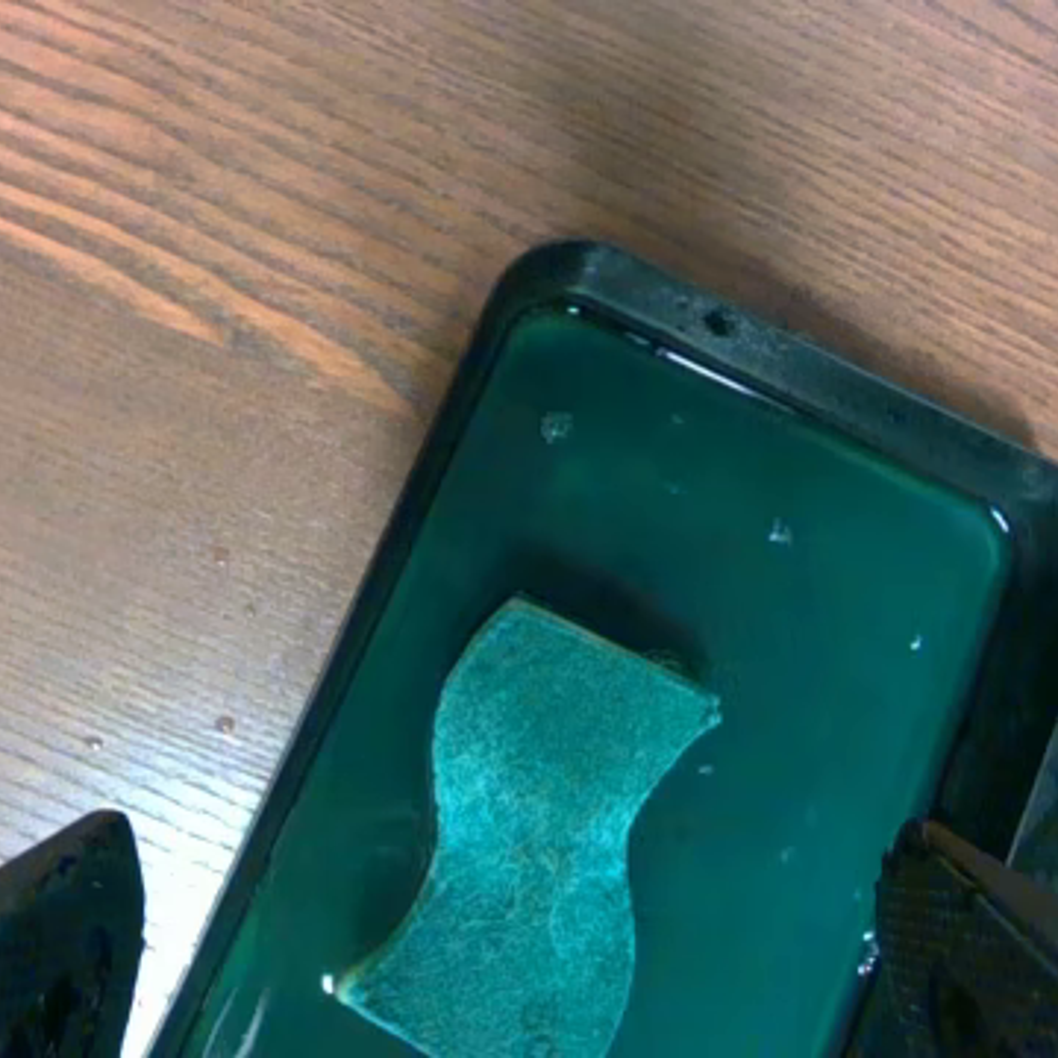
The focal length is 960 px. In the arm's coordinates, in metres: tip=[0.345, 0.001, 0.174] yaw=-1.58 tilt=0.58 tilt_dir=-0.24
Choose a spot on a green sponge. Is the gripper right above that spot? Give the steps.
Green sponge: at (551, 809)
Spot straight below the gripper: (417, 715)
Error right in the image ≈ 0.034 m
Error up in the image ≈ -0.022 m
Image right, in the arm's axes = (cos(yaw), sin(yaw)) = (cos(-1.58), sin(-1.58)) = (-0.009, -1.000)
Image up, in the arm's axes = (-sin(yaw), cos(yaw)) = (1.000, -0.009)
Move = error right × image right + error up × image up = 0.034 × (-0.009, -1.000) + (-0.022) × (1.000, -0.009) = (-0.022, -0.034) m
Goal = tip + move = (0.345, 0.001) + (-0.022, -0.034) = (0.323, -0.033) m
Distance to move = √((-0.022)² + (-0.034)²) = 0.040 m
Lined up (within 0.02 m)? 0.040 ≥ 0.02, so no
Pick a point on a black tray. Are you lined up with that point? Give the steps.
Black tray: at (742, 530)
Spot straight below the gripper: (417, 715)
Error right in the image ≈ 0.096 m
Error up in the image ≈ 0.055 m
Image right, in the arm's axes = (cos(yaw), sin(yaw)) = (cos(-1.58), sin(-1.58)) = (-0.009, -1.000)
Image up, in the arm's axes = (-sin(yaw), cos(yaw)) = (1.000, -0.009)
Move = error right × image right + error up × image up = 0.096 × (-0.009, -1.000) + 0.055 × (1.000, -0.009) = (0.054, -0.096) m
Goal = tip + move = (0.345, 0.001) + (0.054, -0.096) = (0.399, -0.095) m
Distance to move = √(0.054² + (-0.096)²) = 0.110 m
Lined up (within 0.02 m)? 0.110 ≥ 0.02, so no
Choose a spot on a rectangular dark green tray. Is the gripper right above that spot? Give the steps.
Rectangular dark green tray: at (800, 368)
Spot straight below the gripper: (417, 715)
Error right in the image ≈ 0.105 m
Error up in the image ≈ 0.099 m
Image right, in the arm's axes = (cos(yaw), sin(yaw)) = (cos(-1.58), sin(-1.58)) = (-0.009, -1.000)
Image up, in the arm's axes = (-sin(yaw), cos(yaw)) = (1.000, -0.009)
Move = error right × image right + error up × image up = 0.105 × (-0.009, -1.000) + 0.099 × (1.000, -0.009) = (0.098, -0.106) m
Goal = tip + move = (0.345, 0.001) + (0.098, -0.106) = (0.443, -0.105) m
Distance to move = √(0.098² + (-0.106)²) = 0.144 m
Lined up (within 0.02 m)? 0.144 ≥ 0.02, so no
